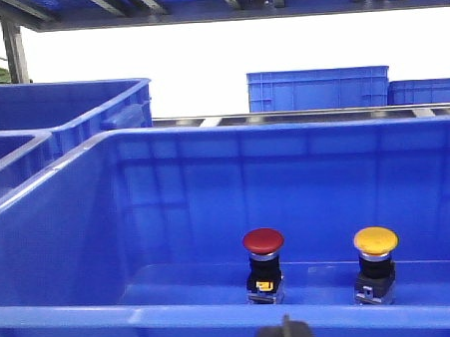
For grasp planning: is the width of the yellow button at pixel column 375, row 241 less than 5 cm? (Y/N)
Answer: Y
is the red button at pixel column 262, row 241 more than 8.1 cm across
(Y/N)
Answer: N
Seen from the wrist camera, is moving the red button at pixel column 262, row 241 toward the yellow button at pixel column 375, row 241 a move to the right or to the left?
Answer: Right
